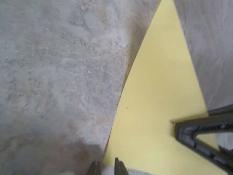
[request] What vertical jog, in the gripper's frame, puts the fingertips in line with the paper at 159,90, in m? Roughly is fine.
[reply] 0.03 metres up
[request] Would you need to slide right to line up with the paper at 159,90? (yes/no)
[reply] yes
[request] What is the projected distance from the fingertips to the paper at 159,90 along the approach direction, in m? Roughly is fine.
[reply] around 0.05 metres
